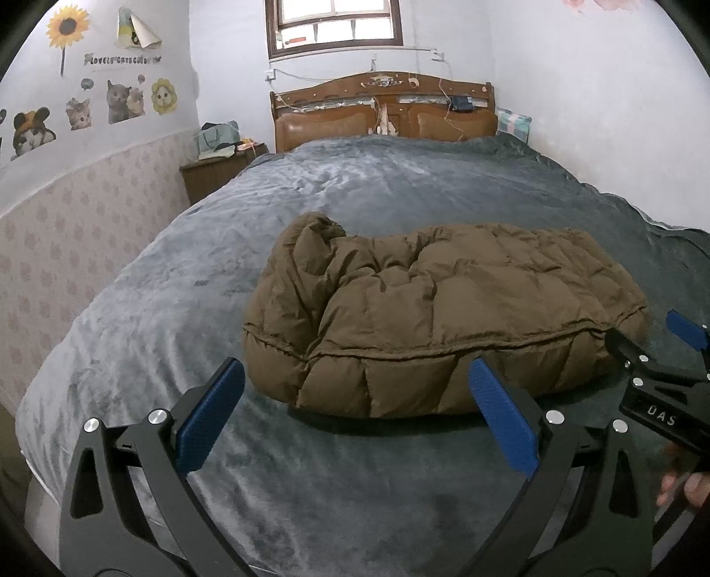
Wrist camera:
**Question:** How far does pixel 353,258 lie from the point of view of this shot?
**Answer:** Looks like 0.292 m.

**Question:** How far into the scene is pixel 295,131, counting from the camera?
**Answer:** Roughly 1.852 m from the viewpoint.

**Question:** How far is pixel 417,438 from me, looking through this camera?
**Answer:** Looks like 0.218 m.

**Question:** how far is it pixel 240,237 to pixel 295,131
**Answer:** I'd say 1.673 m.

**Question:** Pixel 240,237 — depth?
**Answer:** Depth: 0.597 m.

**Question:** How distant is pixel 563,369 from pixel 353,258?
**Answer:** roughly 0.242 m

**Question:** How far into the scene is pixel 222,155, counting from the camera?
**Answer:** Pixel 222,155 sits about 1.766 m away.

